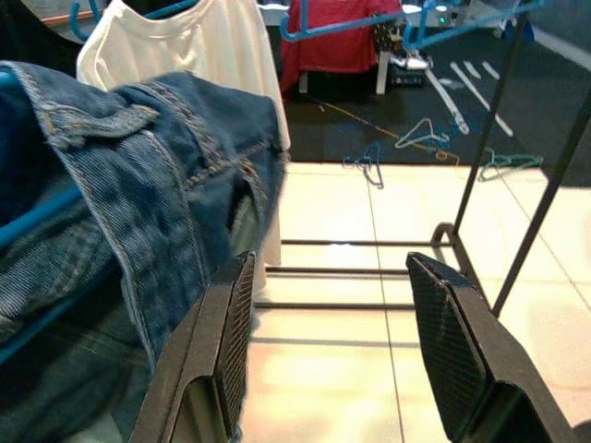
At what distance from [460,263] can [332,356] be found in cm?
38.6

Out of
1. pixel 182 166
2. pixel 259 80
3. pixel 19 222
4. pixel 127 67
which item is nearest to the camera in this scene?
pixel 19 222

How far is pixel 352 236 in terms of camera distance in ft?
3.73

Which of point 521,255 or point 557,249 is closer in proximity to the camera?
point 521,255

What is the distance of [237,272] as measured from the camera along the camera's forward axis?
95 millimetres

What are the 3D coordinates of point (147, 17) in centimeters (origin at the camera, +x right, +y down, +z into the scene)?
(-17.7, -23.7, 43.9)

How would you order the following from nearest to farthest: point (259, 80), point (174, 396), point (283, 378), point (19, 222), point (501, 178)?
point (174, 396) → point (19, 222) → point (259, 80) → point (283, 378) → point (501, 178)

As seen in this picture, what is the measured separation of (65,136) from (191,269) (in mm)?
114

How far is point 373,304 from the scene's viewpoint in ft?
3.14

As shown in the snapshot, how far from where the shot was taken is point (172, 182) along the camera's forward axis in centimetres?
22.5

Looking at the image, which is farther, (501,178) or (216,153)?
(501,178)

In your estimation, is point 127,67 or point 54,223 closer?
point 54,223

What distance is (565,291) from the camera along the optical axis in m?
0.98

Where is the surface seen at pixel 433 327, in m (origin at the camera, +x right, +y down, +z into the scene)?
(0.034, 0.027, 0.092)

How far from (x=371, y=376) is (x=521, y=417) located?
84.6 cm

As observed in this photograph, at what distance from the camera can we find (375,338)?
902 mm

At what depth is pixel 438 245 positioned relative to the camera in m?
1.01

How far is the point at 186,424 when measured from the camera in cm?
6.6

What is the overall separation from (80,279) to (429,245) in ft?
3.17

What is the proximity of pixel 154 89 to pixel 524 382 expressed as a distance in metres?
0.25

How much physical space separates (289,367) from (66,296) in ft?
2.43

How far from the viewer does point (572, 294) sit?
3.184ft

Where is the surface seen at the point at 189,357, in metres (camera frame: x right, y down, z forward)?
(-0.021, 0.027, 0.072)
